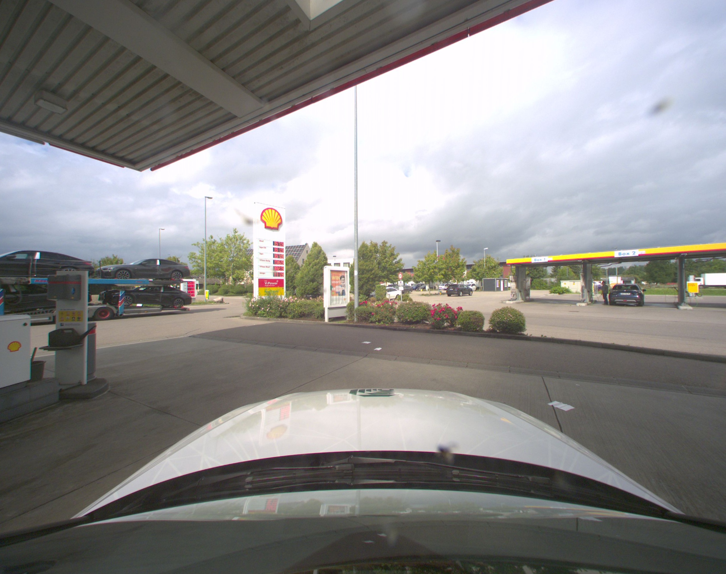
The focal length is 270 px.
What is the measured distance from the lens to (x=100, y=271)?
15.5 meters

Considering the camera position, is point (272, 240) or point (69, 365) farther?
point (272, 240)

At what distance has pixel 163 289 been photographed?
17859mm

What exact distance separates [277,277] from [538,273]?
73.5 m

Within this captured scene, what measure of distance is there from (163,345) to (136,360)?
1.96 meters

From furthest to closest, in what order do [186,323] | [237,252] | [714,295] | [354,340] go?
[237,252]
[714,295]
[186,323]
[354,340]

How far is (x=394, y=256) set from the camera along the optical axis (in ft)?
102

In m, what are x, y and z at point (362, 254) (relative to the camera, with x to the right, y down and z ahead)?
(-0.54, -3.08, 27.03)

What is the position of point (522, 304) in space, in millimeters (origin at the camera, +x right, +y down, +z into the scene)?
(12297, 1476, 21601)

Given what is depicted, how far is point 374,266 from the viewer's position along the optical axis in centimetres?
2707

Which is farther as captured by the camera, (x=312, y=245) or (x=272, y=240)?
(x=312, y=245)

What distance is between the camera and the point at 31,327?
3468 mm

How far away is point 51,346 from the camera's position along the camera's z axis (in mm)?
3981

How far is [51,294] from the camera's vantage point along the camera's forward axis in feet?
13.1

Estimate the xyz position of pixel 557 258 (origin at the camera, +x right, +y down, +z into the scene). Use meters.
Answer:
(14.22, -1.99, 20.39)

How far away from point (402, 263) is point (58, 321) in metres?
30.6

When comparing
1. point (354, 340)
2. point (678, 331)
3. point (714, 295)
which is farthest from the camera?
point (714, 295)

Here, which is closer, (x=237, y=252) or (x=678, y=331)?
(x=678, y=331)

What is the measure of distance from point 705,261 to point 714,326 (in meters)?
12.0

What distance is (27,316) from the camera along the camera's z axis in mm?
3463

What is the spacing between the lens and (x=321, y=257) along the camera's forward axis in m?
33.4

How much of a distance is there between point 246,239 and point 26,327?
6407 cm

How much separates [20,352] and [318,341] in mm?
5484
